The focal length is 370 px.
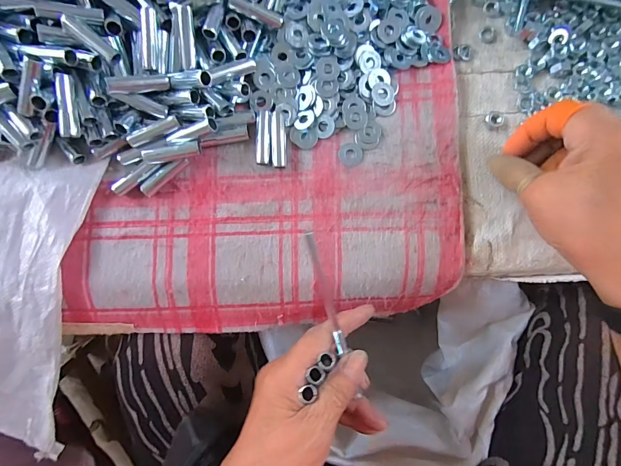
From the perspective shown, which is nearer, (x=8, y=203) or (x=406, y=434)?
(x=8, y=203)

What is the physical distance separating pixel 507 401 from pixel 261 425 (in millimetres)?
263

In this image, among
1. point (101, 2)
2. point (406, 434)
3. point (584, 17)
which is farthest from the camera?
point (406, 434)

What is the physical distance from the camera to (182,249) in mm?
289

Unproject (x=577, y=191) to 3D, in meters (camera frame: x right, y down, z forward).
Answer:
(0.166, -0.026, 0.228)

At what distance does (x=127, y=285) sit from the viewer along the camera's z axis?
28.6 centimetres

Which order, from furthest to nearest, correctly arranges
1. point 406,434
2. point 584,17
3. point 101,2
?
1. point 406,434
2. point 584,17
3. point 101,2

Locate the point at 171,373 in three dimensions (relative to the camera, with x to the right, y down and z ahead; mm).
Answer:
(-114, 116, 301)

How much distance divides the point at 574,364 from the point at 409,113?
0.260m

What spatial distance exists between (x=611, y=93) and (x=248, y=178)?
0.972ft

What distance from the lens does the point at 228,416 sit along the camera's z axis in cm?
28.2

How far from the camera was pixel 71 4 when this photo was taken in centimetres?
26.8

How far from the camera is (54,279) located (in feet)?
0.914

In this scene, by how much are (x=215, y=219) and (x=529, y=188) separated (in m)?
0.230

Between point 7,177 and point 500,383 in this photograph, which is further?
point 500,383

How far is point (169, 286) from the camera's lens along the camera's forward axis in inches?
11.27

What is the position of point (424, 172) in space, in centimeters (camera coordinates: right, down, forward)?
(9.1, -4.8, 29.3)

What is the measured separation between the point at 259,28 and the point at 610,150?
259 mm

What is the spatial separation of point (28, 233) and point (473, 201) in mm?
347

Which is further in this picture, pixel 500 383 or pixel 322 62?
pixel 500 383

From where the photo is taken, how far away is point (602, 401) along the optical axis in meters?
0.301

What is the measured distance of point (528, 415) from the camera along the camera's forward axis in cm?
34.5

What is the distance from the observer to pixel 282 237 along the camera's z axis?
0.290 m
